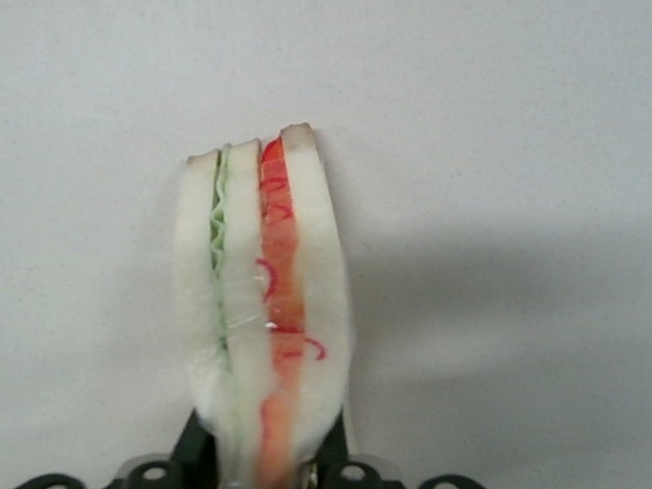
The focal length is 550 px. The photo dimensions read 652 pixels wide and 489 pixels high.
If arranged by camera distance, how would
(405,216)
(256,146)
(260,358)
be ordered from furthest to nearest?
(405,216)
(256,146)
(260,358)

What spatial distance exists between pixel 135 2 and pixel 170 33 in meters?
0.016

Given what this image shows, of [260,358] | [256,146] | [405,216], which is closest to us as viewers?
[260,358]

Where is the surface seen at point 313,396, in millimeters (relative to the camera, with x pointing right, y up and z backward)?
(-3, -37, -133)

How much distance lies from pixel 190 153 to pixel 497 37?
118mm

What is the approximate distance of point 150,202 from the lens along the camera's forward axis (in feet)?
0.655

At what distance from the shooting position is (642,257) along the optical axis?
21.1 centimetres

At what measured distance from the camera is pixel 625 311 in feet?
0.699

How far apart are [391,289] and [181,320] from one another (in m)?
0.087

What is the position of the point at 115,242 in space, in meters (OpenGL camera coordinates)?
(-0.078, 0.001, -0.201)

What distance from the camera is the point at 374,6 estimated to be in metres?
0.196

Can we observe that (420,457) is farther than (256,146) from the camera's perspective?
Yes

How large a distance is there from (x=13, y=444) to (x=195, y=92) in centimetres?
15.3

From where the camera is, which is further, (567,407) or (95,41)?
(567,407)

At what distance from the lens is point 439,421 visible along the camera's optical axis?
0.700 feet

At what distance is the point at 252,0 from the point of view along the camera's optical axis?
0.635 feet

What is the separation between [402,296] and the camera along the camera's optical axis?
20.7 cm

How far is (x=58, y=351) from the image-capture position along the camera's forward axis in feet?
0.671

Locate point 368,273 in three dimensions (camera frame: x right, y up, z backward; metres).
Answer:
(0.016, -0.011, -0.206)

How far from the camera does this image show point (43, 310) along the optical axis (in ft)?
0.664

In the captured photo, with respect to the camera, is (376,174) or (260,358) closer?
(260,358)

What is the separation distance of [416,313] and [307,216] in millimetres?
73

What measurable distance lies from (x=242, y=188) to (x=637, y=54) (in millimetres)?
152
